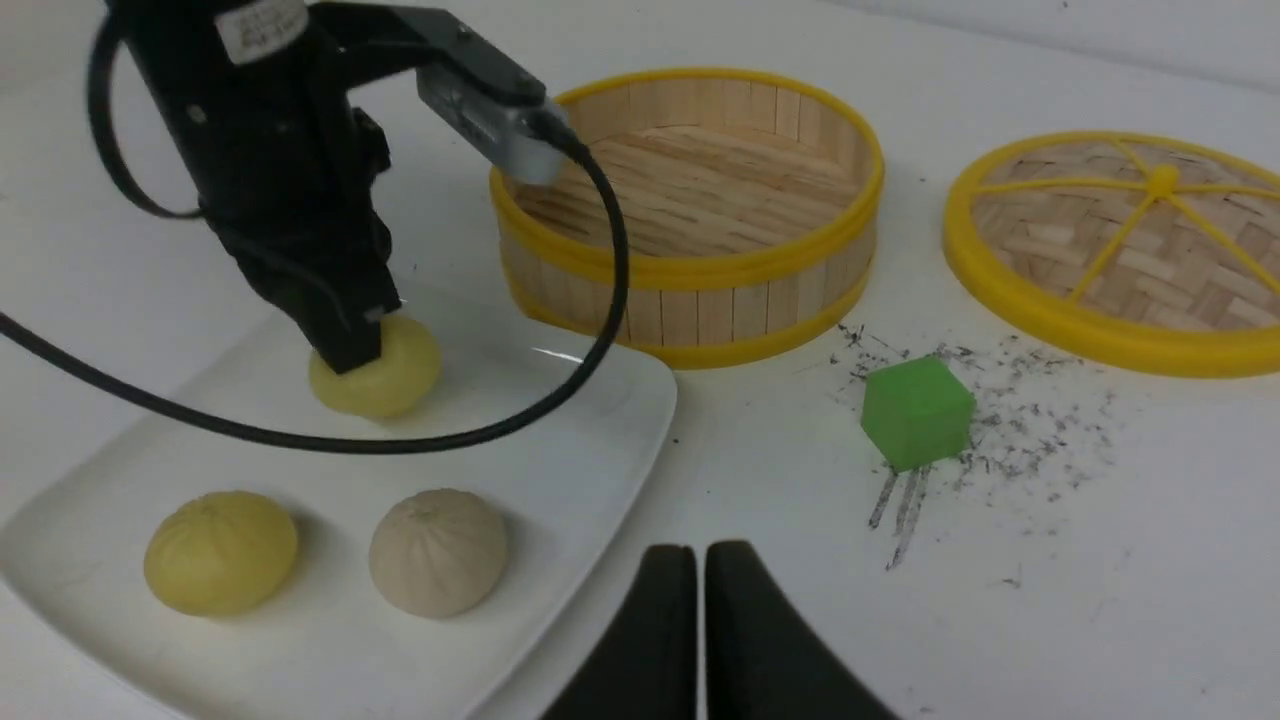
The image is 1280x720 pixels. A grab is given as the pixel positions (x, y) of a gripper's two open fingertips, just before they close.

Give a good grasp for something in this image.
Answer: [[350, 605], [533, 535]]

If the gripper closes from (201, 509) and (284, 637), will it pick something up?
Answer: Yes

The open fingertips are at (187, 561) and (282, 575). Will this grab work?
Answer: No

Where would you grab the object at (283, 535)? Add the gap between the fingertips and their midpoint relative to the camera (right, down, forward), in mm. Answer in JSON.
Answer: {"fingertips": [[121, 621], [339, 531]], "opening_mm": 88, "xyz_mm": [-177, 83, 380]}

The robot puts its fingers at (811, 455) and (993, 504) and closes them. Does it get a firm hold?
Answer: No

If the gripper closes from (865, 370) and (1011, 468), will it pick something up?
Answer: Yes

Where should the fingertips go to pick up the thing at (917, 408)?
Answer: [[831, 399], [1003, 437]]

